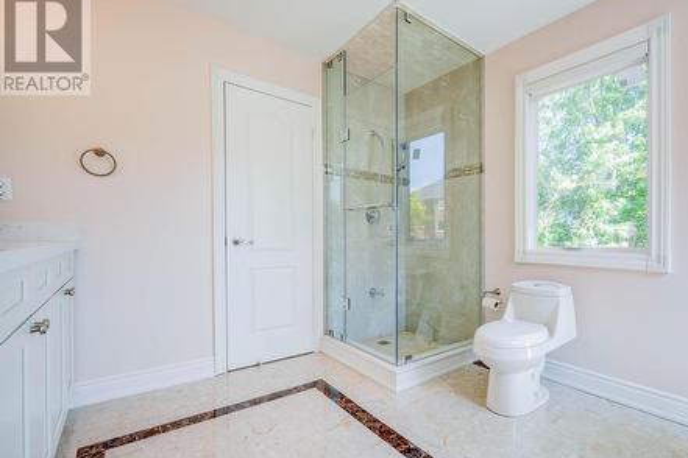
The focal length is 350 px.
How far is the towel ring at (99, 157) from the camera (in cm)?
193.1
